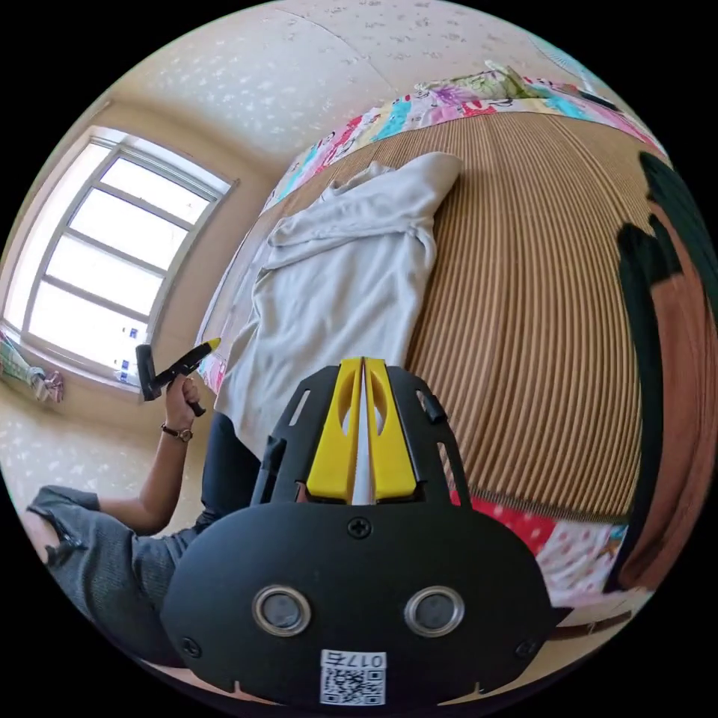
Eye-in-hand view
Prompt: How much more depth does pixel (324, 223) have than pixel (345, 247) in millimeters?
Response: 51 millimeters.

Prompt: How much more depth does pixel (187, 250) have than pixel (522, 367) in millimeters?
Response: 1034 millimeters.

Prompt: How much more depth does pixel (322, 248) have than pixel (366, 341) in millimeters?
Response: 105 millimeters.

Prompt: the depth at pixel (265, 323) in millimeters?
Response: 390 millimeters.

